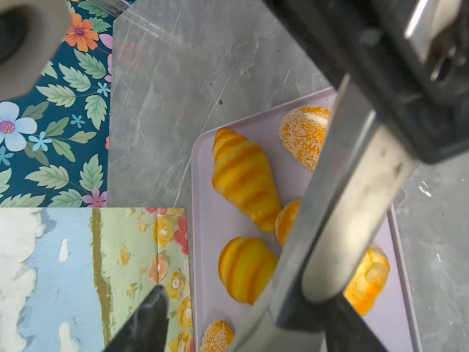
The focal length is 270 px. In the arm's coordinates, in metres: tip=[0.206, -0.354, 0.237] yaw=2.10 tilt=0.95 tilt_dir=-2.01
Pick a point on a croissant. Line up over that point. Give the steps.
Croissant: at (242, 174)
Where the gripper would land: (378, 255)
Gap right in the picture ≈ -0.135 m
Gap up in the picture ≈ 0.080 m
Picture right, in the arm's axes = (cos(yaw), sin(yaw)) = (cos(2.10), sin(2.10)) = (-0.505, 0.863)
Picture up, in the arm's axes = (-sin(yaw), cos(yaw)) = (-0.863, -0.505)
Move = gap right × picture right + gap up × picture up = -0.135 × (-0.505, 0.863) + 0.080 × (-0.863, -0.505) = (-0.001, -0.157) m
Target = tip + move = (0.206, -0.354) + (-0.001, -0.157) = (0.205, -0.511) m
Length of the move = √((-0.001)² + (-0.157)²) = 0.157 m
Lined up to begin with (within 0.02 m)? 0.157 ≥ 0.02, so no
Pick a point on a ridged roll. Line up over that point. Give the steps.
Ridged roll: at (245, 268)
Where the gripper would land: (378, 255)
Gap right in the picture ≈ -0.136 m
Gap up in the picture ≈ -0.017 m
Picture right, in the arm's axes = (cos(yaw), sin(yaw)) = (cos(2.10), sin(2.10)) = (-0.505, 0.863)
Picture up, in the arm's axes = (-sin(yaw), cos(yaw)) = (-0.863, -0.505)
Move = gap right × picture right + gap up × picture up = -0.136 × (-0.505, 0.863) + (-0.017) × (-0.863, -0.505) = (0.083, -0.109) m
Target = tip + move = (0.206, -0.354) + (0.083, -0.109) = (0.289, -0.463) m
Length of the move = √(0.083² + (-0.109)²) = 0.137 m
Lined up to begin with (within 0.02 m)? 0.137 ≥ 0.02, so no
